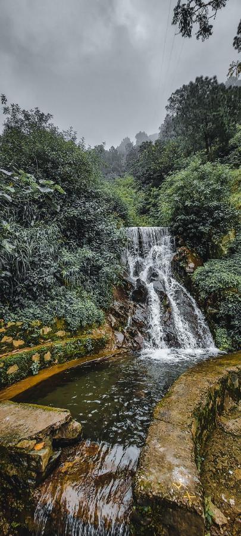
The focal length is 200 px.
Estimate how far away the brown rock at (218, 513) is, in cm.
147.1
